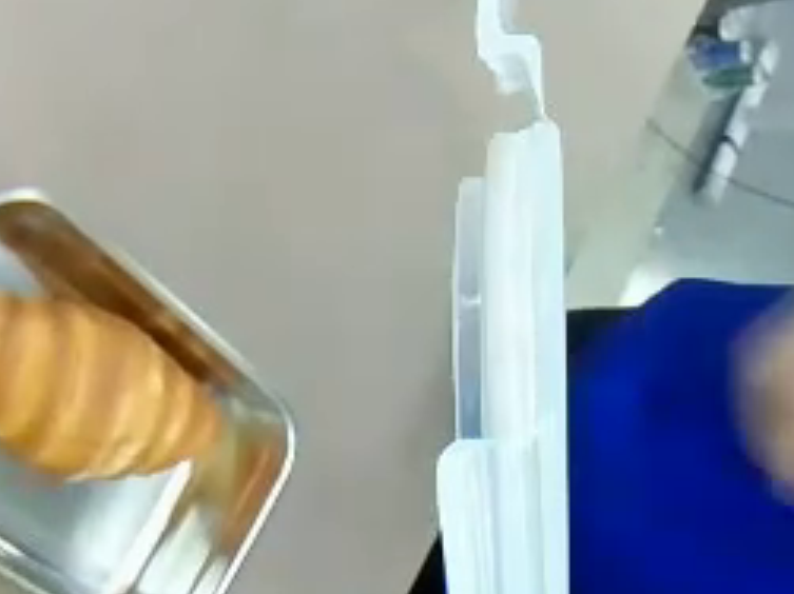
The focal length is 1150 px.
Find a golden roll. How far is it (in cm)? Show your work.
Position in the image: (58, 380)
Edge pixels: (4, 447), (119, 317)
Size in pixels = √((119 − 4)² + (447 − 317)²) = 174 px
True size ≈ 7.0 cm
Depth = focal length × true size / size in pixels = 1150 × 7.0 / 174 = 46.3 cm
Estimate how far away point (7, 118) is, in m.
0.44
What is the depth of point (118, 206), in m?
0.48
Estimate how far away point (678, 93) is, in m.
2.35
